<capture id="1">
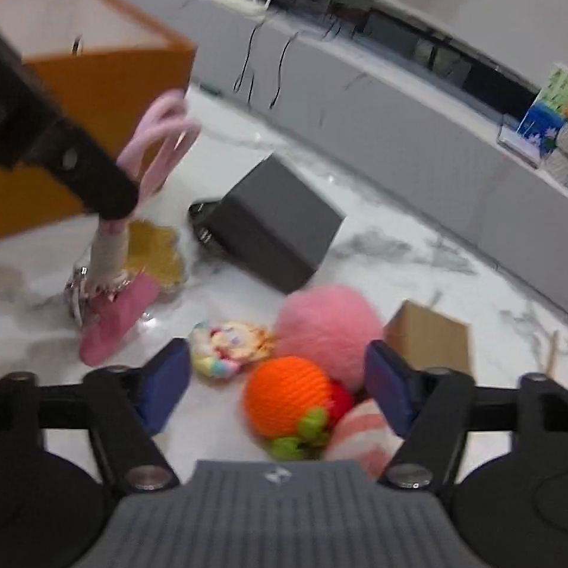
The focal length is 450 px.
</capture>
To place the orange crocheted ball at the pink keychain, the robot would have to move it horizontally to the left in the image.
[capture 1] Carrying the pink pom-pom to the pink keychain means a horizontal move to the left in the frame.
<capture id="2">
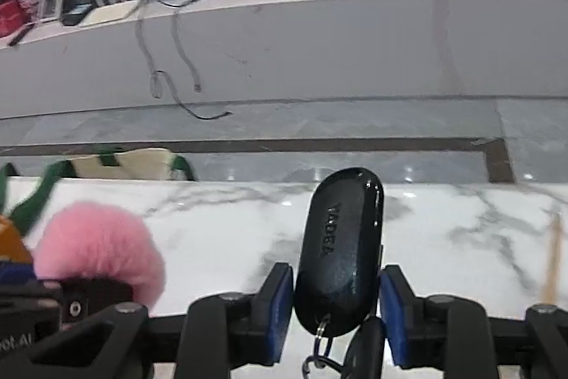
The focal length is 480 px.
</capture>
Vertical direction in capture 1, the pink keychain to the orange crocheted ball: down.
